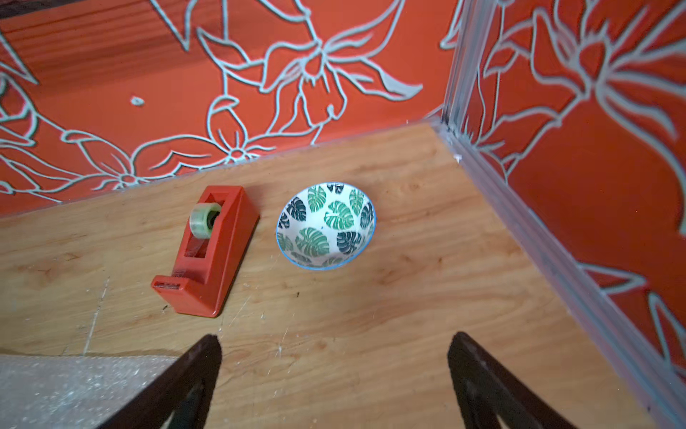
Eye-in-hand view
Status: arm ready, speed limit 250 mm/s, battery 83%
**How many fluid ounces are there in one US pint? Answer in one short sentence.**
There are 16 US fluid ounces in one US pint.

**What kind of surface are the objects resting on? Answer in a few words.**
A light wood-look tabletop

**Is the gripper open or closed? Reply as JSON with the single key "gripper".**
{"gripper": "open"}

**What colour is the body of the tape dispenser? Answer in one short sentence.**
The tape dispenser's body is red.

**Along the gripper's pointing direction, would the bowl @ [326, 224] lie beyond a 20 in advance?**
No.

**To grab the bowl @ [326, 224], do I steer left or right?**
left

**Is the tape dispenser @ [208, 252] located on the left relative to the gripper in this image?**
Yes.

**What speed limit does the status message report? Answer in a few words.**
250 mm/s

